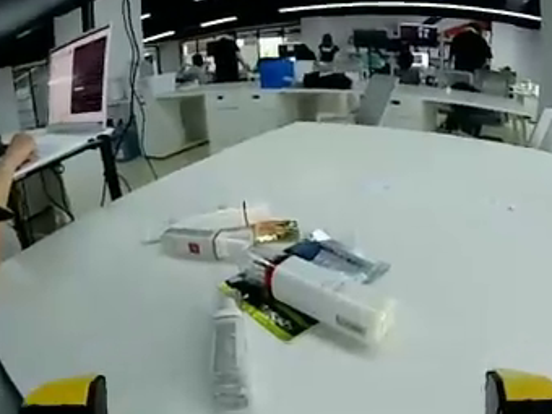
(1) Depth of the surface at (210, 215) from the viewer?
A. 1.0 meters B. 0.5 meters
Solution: B
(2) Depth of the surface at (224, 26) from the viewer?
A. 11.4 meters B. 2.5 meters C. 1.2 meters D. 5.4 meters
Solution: D
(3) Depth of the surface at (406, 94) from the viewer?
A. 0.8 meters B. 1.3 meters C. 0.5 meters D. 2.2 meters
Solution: D
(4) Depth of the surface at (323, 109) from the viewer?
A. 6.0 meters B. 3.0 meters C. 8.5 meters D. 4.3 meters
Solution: B
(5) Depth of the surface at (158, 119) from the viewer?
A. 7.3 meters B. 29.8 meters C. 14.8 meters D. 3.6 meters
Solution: D
